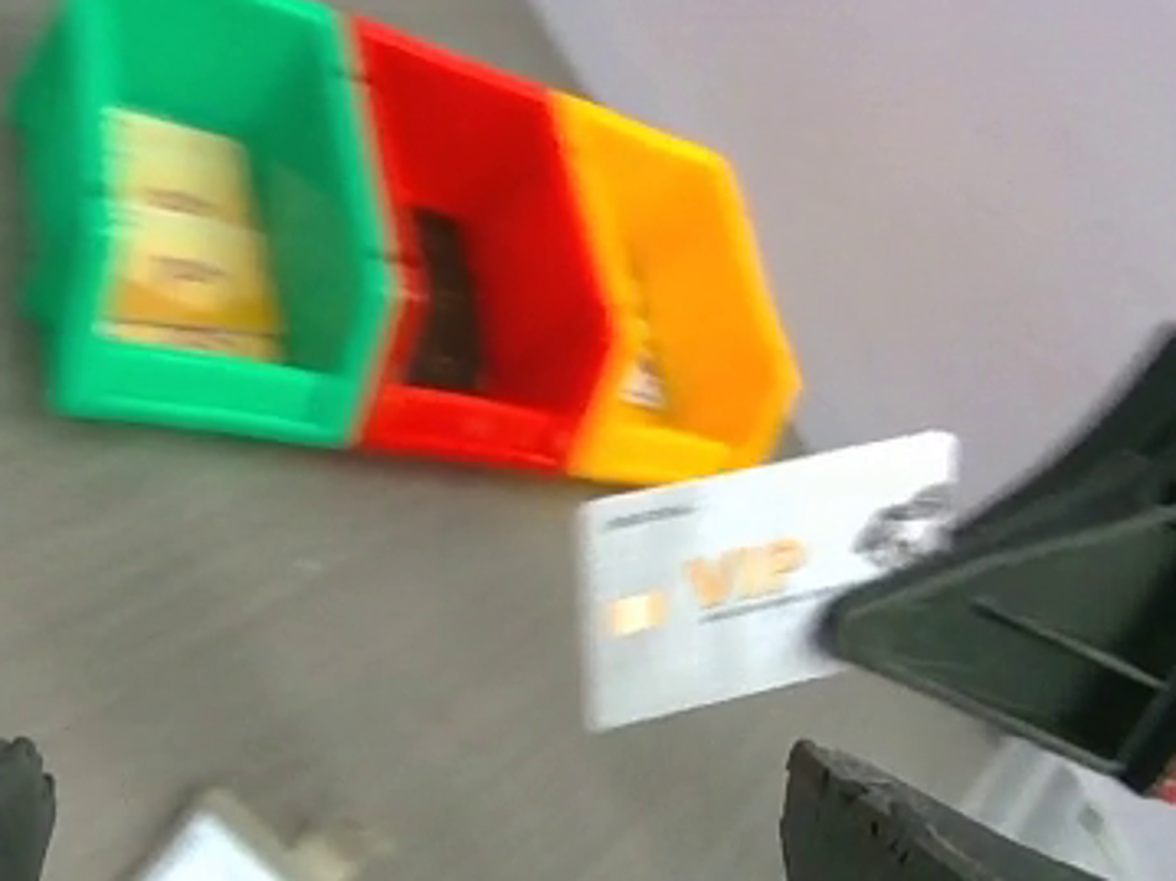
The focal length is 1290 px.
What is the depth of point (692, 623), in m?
0.270
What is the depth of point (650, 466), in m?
0.621
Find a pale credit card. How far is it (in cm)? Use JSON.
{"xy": [709, 574], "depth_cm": 26.6}
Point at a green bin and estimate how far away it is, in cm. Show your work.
Pixel: (162, 34)
Edges: (23, 161), (378, 203)
Apparent size = sqrt((378 - 23)^2 + (203 - 161)^2) = 357 px
Actual size: about 14.0 cm
Depth = focal length * actual size / apparent size = 1290 * 14.0 / 357 = 50.6 cm
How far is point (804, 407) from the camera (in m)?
0.790
